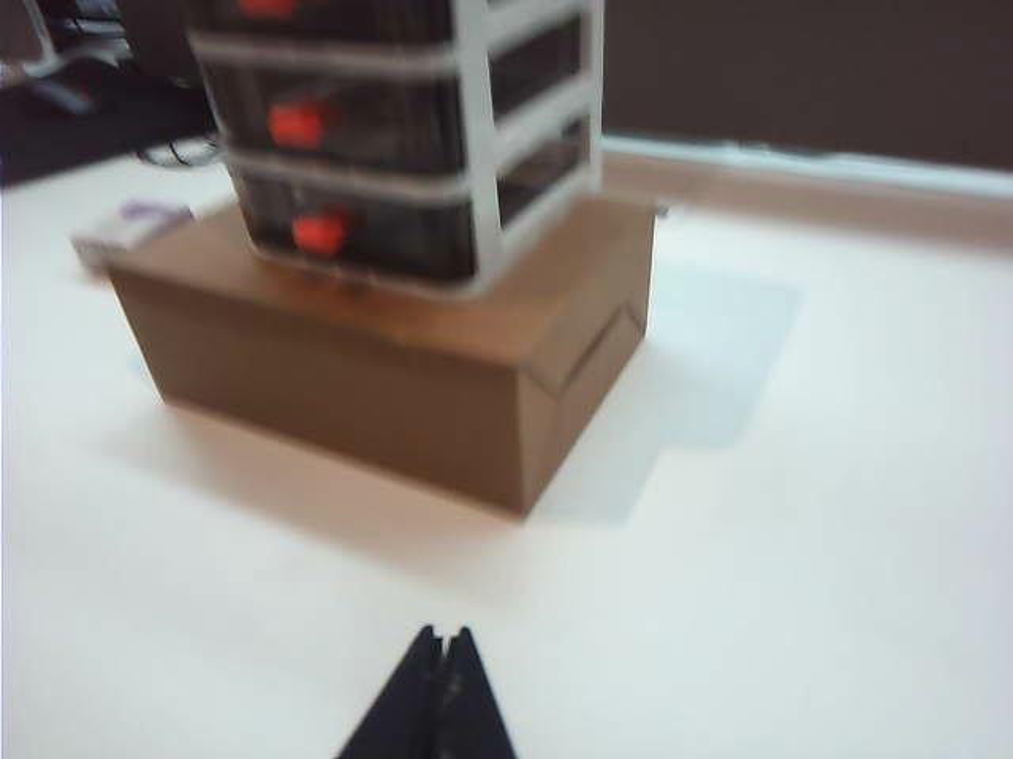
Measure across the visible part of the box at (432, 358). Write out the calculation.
Real size ≈ 27.0 cm
Edges: (148, 366), (631, 353)
Size in pixels = √((631 - 148)² + (366 - 353)²) = 483 px
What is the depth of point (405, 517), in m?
0.334
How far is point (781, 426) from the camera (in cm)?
37.2
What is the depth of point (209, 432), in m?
0.391
